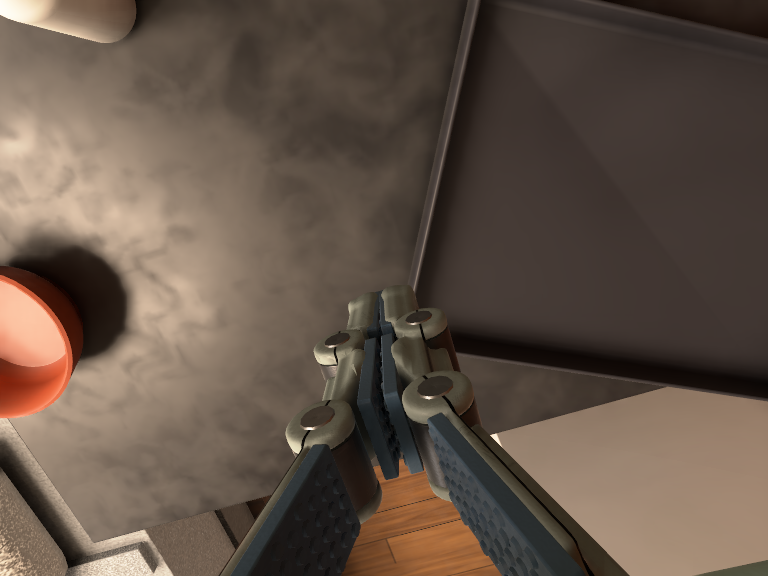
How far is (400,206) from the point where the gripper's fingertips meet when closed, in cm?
16.9

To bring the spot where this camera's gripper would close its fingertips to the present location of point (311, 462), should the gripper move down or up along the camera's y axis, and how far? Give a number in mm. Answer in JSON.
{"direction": "down", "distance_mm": 17}

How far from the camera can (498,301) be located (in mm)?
345

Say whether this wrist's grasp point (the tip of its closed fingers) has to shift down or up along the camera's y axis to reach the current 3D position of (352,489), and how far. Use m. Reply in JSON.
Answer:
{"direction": "down", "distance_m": 0.027}

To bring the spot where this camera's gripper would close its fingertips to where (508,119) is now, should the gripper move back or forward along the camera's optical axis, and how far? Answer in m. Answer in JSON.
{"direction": "forward", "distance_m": 0.133}

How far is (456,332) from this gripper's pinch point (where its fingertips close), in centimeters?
19.0

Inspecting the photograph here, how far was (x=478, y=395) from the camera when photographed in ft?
1.230

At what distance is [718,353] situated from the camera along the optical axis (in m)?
0.367

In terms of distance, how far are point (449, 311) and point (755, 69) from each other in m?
0.241

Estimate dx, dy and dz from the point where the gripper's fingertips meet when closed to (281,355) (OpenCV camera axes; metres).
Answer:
(-0.077, 0.032, 0.187)

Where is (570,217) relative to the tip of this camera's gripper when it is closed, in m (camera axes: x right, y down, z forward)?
(0.124, -0.065, 0.156)

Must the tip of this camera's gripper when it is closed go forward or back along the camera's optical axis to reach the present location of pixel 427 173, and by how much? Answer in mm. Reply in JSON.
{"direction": "forward", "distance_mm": 146}

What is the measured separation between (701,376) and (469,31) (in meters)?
0.300

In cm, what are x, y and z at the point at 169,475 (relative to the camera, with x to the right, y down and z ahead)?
(-17.2, 15.1, 39.0)

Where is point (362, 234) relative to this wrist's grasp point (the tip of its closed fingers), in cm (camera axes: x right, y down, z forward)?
(-1.6, -5.4, 15.8)

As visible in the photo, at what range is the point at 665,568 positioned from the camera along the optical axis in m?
0.520

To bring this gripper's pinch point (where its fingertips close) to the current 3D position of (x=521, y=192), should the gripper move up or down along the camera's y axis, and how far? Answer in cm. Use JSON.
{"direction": "up", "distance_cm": 8.1}

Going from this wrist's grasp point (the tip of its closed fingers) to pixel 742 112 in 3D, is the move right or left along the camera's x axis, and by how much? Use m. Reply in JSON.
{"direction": "right", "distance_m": 0.225}

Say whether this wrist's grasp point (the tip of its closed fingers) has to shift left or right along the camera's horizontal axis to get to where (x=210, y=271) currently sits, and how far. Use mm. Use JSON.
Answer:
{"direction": "left", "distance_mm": 121}
